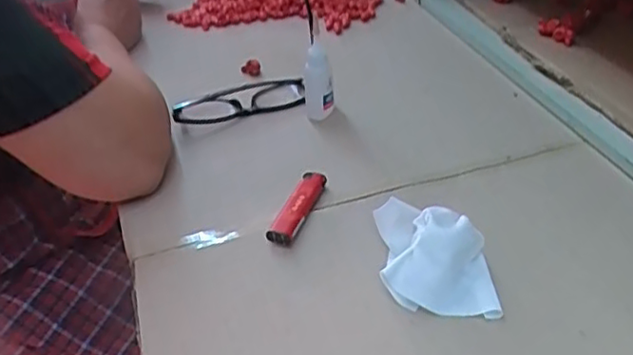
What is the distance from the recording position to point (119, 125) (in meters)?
0.473

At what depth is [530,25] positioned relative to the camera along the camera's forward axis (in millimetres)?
651

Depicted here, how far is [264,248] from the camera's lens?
0.443 m

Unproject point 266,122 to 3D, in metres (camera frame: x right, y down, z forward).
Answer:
(-0.045, -0.049, 0.583)

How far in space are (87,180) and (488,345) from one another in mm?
316

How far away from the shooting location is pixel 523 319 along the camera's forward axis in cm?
38.3

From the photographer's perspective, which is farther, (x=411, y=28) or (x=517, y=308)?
(x=411, y=28)

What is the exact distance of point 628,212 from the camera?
447mm

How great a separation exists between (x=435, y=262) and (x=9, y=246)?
0.411 m

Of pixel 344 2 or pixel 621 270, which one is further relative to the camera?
pixel 344 2

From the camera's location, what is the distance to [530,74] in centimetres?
59.2

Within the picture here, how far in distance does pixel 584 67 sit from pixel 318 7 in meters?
0.306

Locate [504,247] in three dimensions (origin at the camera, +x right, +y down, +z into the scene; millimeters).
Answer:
(127, 47, 438)

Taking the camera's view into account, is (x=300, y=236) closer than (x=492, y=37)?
Yes

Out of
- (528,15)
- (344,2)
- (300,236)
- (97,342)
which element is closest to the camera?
(300,236)

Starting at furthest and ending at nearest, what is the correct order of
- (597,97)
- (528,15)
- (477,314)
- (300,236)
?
(528,15)
(597,97)
(300,236)
(477,314)

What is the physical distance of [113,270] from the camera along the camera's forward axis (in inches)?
25.22

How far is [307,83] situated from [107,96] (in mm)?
175

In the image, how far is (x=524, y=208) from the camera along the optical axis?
0.467m

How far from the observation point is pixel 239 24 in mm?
750

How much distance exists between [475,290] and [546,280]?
5.1 cm

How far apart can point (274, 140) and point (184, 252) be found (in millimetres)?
149

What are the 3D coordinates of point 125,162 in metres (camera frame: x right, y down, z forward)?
(-0.147, -0.011, 0.499)
